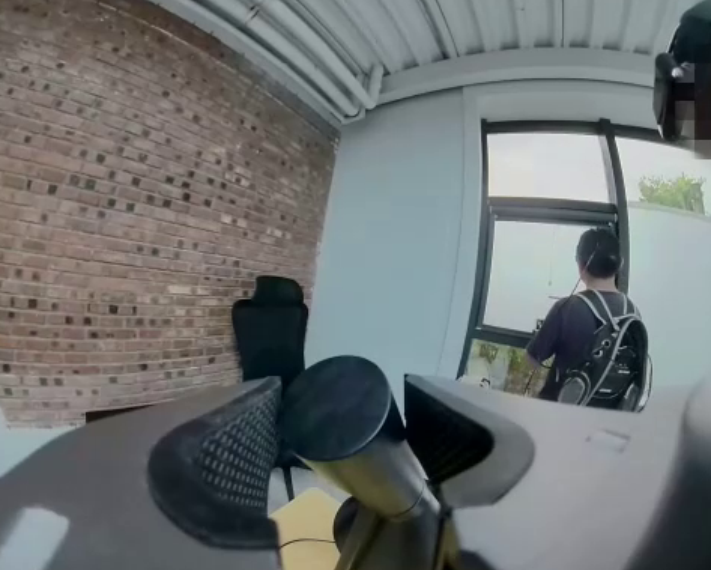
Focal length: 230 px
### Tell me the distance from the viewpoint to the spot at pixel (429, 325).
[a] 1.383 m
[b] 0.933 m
a

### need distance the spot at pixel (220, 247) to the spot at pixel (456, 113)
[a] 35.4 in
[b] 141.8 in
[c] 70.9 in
c

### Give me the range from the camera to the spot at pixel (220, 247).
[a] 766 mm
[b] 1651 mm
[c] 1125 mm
c

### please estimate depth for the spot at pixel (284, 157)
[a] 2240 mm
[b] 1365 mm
b

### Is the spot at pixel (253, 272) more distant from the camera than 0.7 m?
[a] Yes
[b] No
a

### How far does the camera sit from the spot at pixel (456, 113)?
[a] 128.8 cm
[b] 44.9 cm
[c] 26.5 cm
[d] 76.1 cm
a

